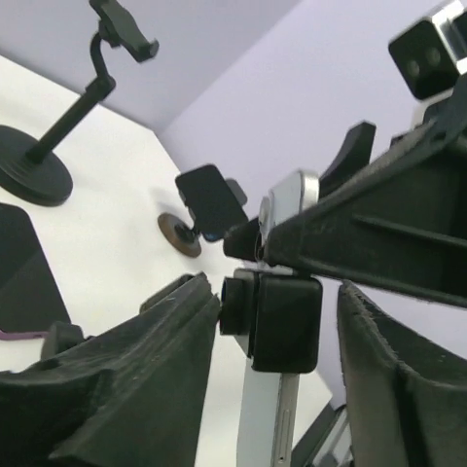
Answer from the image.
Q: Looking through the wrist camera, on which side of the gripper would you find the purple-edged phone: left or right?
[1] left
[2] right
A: 1
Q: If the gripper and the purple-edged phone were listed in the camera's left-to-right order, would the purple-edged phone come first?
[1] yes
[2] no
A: 1
